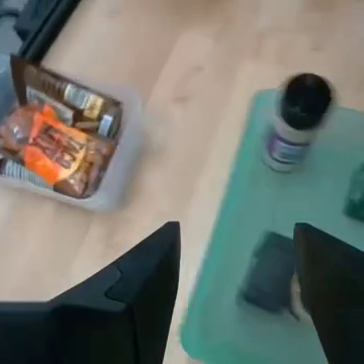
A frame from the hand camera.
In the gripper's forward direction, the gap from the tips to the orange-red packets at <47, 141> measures 10 in.
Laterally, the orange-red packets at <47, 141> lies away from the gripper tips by 7 in to the left.
